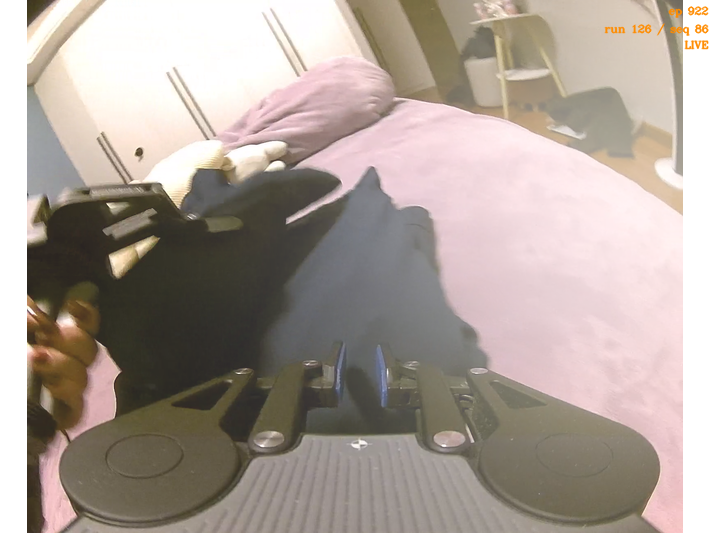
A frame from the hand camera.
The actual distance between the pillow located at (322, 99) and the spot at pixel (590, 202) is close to 74.4 cm.
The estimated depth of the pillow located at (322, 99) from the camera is 75.0 cm.
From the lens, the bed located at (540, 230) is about 25.1 cm away.
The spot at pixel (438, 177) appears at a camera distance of 39.6 cm.
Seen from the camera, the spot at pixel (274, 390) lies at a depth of 7.7 cm.
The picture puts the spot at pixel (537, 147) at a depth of 34.6 cm.
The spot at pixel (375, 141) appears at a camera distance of 63.1 cm.
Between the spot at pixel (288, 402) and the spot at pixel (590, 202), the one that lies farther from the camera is the spot at pixel (590, 202).
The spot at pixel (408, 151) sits 51.0 cm from the camera.
